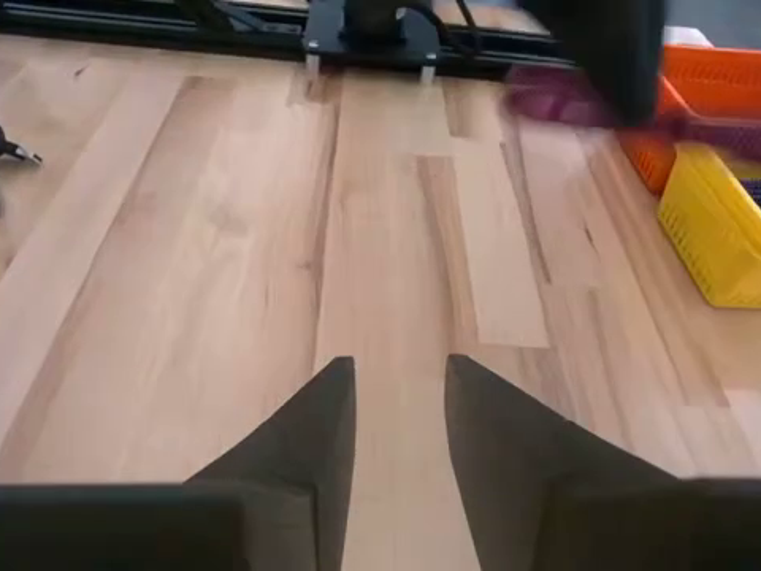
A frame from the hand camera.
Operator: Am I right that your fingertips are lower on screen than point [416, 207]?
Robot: Yes.
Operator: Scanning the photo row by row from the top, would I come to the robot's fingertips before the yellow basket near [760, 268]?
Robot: No.
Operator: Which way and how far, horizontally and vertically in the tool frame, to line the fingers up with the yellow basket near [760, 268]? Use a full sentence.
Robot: The sideways and vertical offset from the gripper's axis to the yellow basket near [760, 268] is 8.5 in to the right and 1.3 in down.
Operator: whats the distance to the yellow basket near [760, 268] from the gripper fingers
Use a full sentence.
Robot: Measured at the fingertips, my distance to the yellow basket near [760, 268] is 11.0 in.
